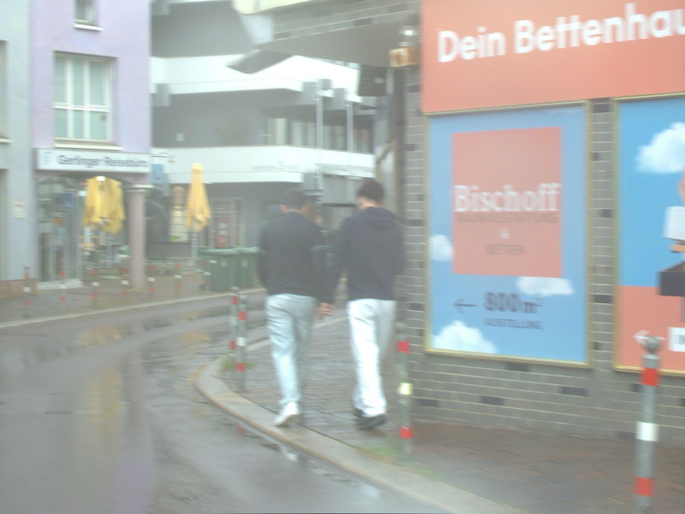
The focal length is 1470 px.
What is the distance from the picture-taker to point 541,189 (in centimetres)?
1050

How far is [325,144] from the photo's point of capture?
191ft

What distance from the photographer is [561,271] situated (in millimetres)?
10378

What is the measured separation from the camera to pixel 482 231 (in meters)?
11.0

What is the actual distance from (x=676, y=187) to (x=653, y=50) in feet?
2.98

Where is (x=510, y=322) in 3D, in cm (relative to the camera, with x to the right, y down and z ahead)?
(123, 48, 1078)

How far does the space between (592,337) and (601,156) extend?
125 centimetres

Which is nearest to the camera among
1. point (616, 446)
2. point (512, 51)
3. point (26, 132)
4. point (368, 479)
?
point (368, 479)

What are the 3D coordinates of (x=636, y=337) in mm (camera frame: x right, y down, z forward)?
(1977, 540, 9903)

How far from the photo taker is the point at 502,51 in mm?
10725

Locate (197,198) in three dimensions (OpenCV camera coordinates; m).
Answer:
(-5.84, -2.32, 59.13)

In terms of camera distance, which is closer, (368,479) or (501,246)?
(368,479)

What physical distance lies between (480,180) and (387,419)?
6.24 ft

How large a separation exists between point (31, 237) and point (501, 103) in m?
23.8

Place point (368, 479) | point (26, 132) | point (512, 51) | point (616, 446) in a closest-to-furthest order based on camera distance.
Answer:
point (368, 479) < point (616, 446) < point (512, 51) < point (26, 132)

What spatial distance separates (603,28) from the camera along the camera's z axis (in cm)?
1005

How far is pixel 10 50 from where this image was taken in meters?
32.7

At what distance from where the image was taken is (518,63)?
417 inches

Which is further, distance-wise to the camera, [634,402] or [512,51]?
[512,51]

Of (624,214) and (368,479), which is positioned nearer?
(368,479)

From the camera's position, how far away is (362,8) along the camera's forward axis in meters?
11.8

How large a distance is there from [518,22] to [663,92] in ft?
4.58

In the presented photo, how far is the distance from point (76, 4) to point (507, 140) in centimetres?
2550
